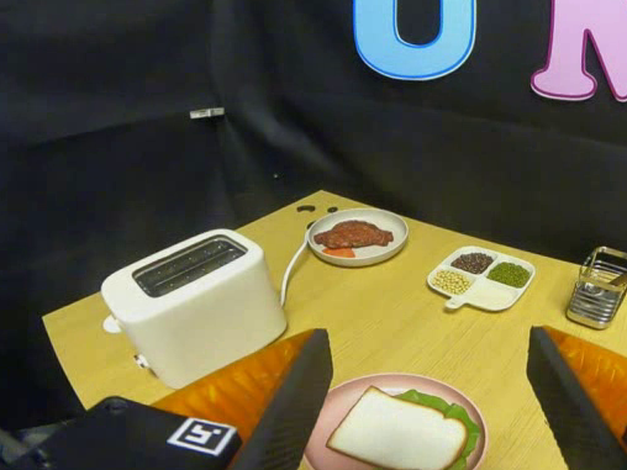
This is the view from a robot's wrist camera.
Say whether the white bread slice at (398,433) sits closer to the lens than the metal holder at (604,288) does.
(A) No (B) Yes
(B) Yes
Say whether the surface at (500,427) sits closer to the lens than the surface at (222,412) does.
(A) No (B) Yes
(A) No
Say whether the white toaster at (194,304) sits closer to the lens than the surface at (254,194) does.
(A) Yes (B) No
(A) Yes
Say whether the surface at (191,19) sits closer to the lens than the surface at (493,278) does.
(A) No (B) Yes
(A) No
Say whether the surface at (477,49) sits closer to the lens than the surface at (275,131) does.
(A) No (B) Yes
(B) Yes
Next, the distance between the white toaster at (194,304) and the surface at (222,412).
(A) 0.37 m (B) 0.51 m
(A) 0.37 m
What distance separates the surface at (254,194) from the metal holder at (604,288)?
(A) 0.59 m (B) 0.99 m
(B) 0.99 m
